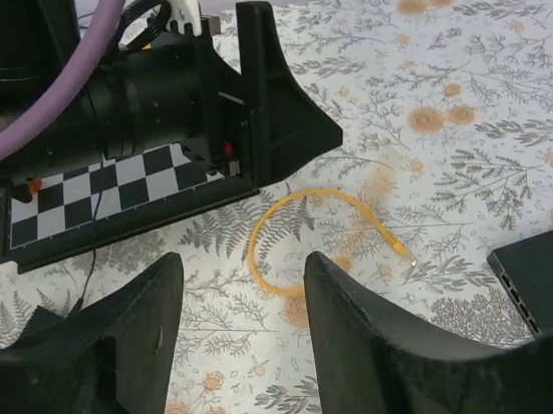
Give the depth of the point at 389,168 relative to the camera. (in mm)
It's about 505 mm away.
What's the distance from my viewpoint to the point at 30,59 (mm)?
Around 172 mm.
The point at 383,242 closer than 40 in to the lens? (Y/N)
Y
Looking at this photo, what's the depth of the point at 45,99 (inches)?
I'd say 6 in.
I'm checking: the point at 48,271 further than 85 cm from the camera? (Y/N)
N
